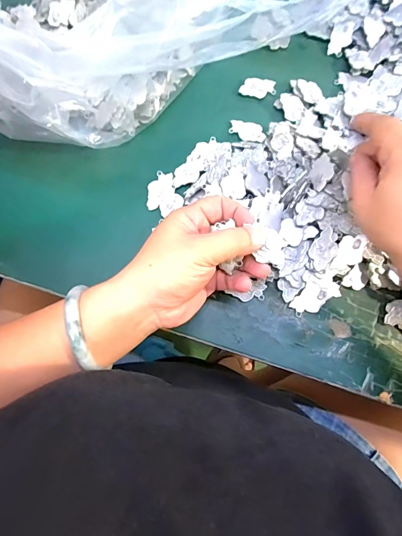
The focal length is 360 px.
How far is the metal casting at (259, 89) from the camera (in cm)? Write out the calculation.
Opposite edges: (240, 86), (275, 91)
Physical span ≈ 3.8 cm
Span in pixels = √((275 - 240)² + (91 - 86)²) = 35 px
Depth = focal length × physical span / span in pixels = 360 × 3.8 / 35 = 39.1 cm
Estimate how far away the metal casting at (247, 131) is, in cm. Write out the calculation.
Opposite edges: (228, 130), (266, 136)
Physical span ≈ 3.8 cm
Span in pixels = √((266 - 228)² + (136 - 130)²) = 38 px
Depth = focal length × physical span / span in pixels = 360 × 3.8 / 38 = 36.0 cm
